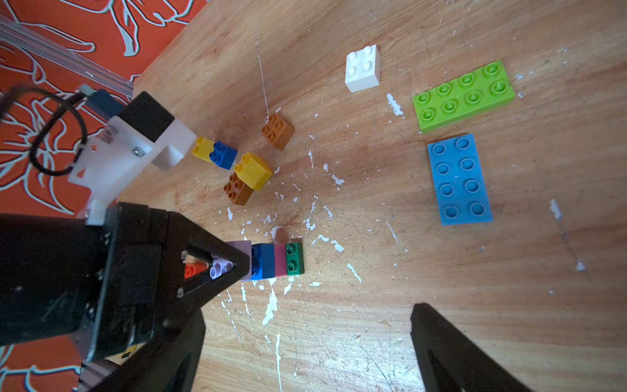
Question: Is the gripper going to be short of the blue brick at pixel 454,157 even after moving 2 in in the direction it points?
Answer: Yes

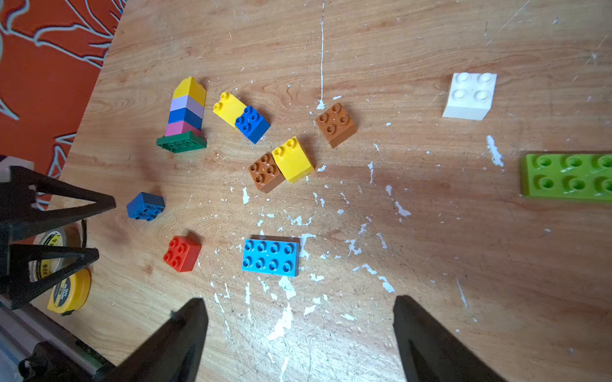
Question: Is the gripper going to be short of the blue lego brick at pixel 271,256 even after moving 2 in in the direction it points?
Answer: Yes

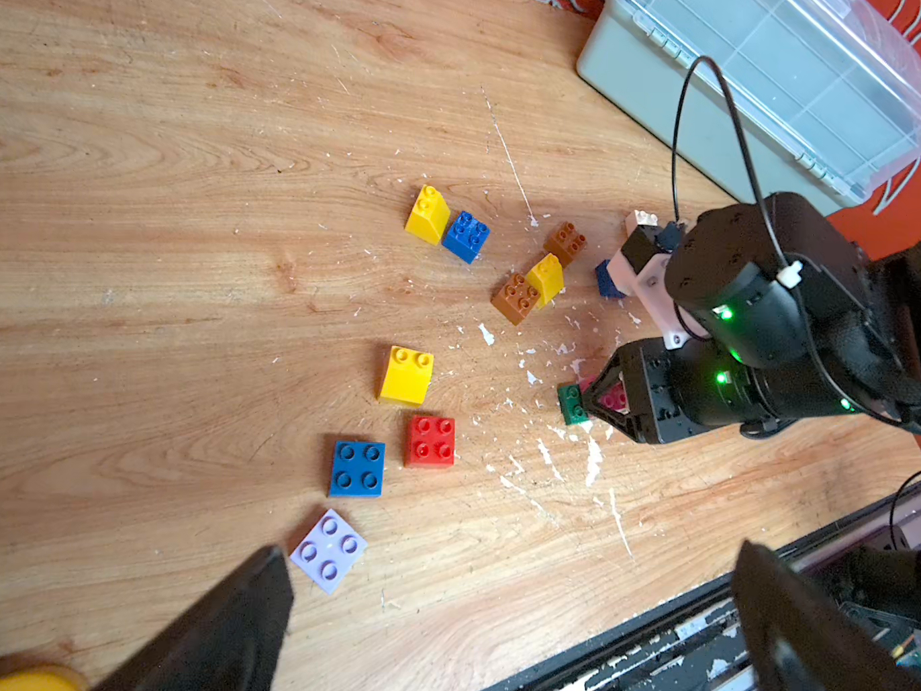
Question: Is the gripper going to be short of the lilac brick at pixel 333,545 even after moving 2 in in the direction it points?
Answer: Yes

